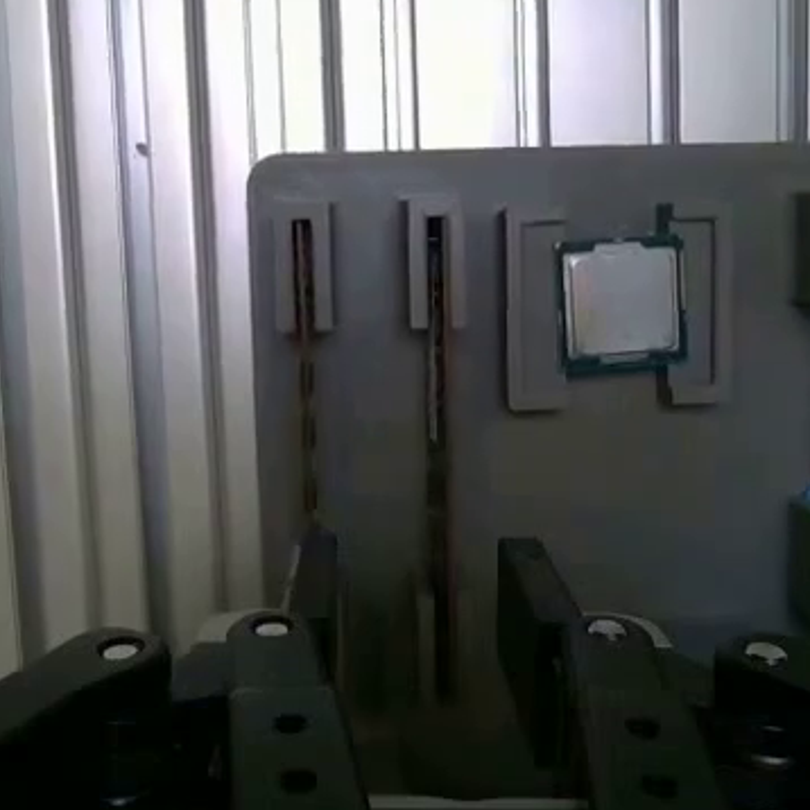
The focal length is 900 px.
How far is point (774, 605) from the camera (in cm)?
27.2
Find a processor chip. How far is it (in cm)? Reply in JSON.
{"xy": [621, 315], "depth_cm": 25.2}
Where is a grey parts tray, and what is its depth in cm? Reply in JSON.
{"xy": [657, 480], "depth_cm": 26.7}
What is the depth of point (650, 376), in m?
0.264
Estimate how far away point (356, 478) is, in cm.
26.4
